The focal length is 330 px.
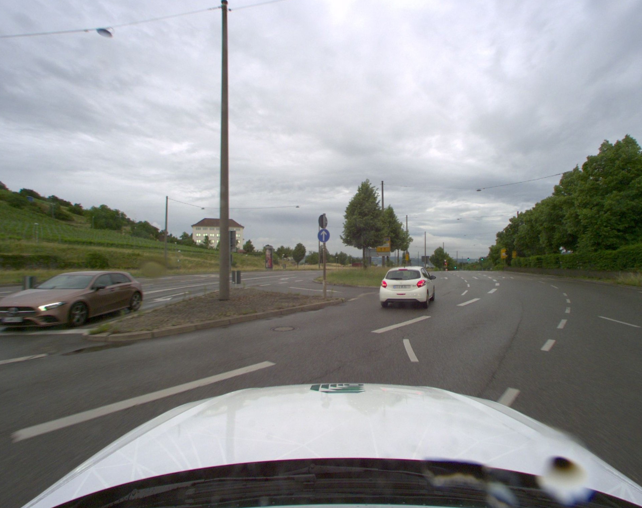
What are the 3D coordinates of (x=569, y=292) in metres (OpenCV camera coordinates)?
(12.31, 1.89, 15.64)

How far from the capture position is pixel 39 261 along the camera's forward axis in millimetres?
51276

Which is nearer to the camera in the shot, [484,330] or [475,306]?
[484,330]

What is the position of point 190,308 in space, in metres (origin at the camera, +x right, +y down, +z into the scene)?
(-4.27, 1.77, 10.88)

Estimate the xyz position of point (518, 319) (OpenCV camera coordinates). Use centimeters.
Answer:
(535, 173, 856)

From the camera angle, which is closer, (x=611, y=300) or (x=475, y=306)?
(x=475, y=306)

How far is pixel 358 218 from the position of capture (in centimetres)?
3413

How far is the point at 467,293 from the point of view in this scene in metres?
16.6

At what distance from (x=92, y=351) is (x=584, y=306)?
14255 mm

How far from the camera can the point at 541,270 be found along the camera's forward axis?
41261 millimetres

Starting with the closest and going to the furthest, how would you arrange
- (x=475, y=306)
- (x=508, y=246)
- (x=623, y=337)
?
(x=623, y=337) → (x=475, y=306) → (x=508, y=246)

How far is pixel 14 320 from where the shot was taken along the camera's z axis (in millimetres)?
7989

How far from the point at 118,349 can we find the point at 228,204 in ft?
24.6

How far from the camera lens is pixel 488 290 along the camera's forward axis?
18.0 m

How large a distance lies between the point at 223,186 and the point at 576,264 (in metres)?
36.7

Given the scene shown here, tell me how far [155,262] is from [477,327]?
68512 millimetres

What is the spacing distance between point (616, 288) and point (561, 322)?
16.0 metres

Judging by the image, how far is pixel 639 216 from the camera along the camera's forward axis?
90.8 feet

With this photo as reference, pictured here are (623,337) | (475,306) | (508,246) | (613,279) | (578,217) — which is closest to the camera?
(623,337)

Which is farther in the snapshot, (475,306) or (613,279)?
(613,279)

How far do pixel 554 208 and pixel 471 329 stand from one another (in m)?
41.2

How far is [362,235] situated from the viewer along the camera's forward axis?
1352 inches

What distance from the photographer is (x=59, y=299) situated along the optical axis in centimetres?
851
